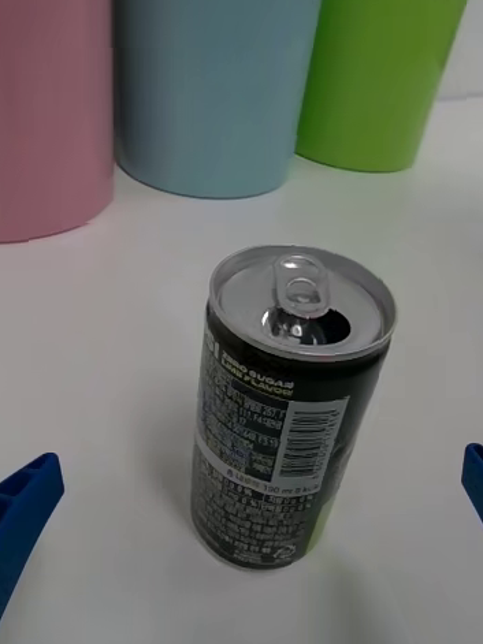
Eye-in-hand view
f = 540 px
**Question:** Range to the light blue bin @ (223, 23), in inches?
**Answer:** Approximately 13.5 inches.

**Question:** Is the spot at (136, 547) farther from the camera than the small dark aluminum can @ (288, 413), or is it the other way around?
**Answer:** The spot at (136, 547).

**Question:** closer to camera: the pink bin @ (19, 51) or the spot at (52, 554)?
**Answer:** The spot at (52, 554).

**Question:** Find the difference in distance from the camera, the spot at (449, 196) versus the spot at (119, 610). Give it in inches.
**Answer:** Approximately 11.7 inches.

**Question:** Any idea how far the small dark aluminum can @ (288, 413) is from the light blue bin @ (223, 23), in inches?
**Answer:** Approximately 11.7 inches.

